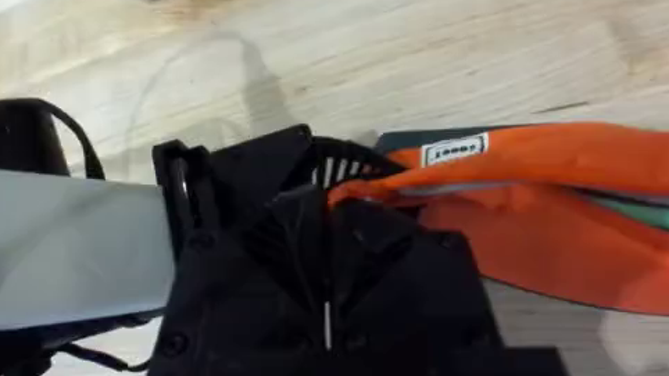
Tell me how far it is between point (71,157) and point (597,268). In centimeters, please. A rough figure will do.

It's about 43 cm.

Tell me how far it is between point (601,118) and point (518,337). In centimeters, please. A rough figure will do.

It's about 14 cm.

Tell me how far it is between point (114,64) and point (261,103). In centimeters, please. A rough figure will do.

It's about 16 cm.

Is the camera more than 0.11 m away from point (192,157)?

Yep.

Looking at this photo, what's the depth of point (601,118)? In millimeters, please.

It's 291 mm away.

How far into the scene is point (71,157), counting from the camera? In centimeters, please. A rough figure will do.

46 cm.

